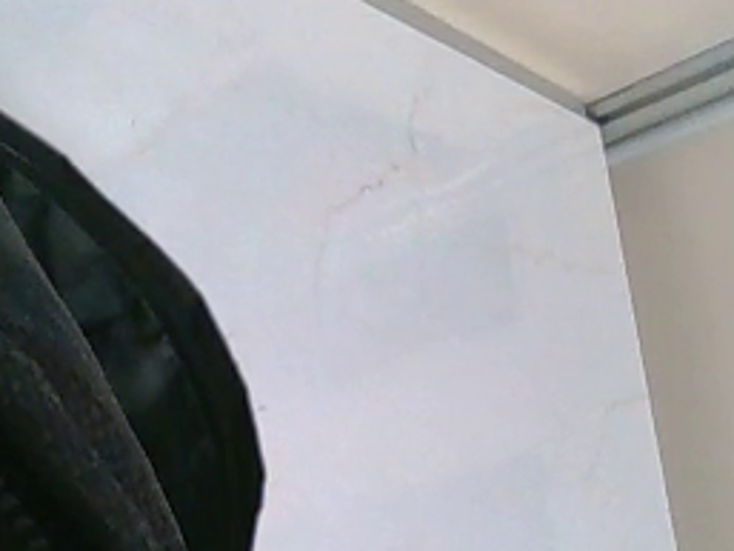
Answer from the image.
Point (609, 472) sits 725 mm from the camera.
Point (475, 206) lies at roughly 691 mm from the camera.
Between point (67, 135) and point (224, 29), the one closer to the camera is point (67, 135).
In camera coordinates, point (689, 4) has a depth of 797 mm.
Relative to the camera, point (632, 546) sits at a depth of 720 mm.
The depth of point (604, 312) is 784 mm.
